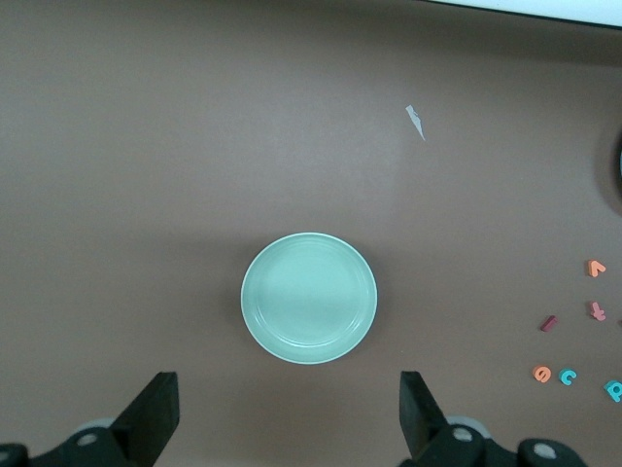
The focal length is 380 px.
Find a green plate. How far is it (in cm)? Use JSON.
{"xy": [309, 296], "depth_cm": 56.3}
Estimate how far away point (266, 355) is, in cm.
57.8
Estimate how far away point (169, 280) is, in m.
0.558
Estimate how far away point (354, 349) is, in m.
0.582
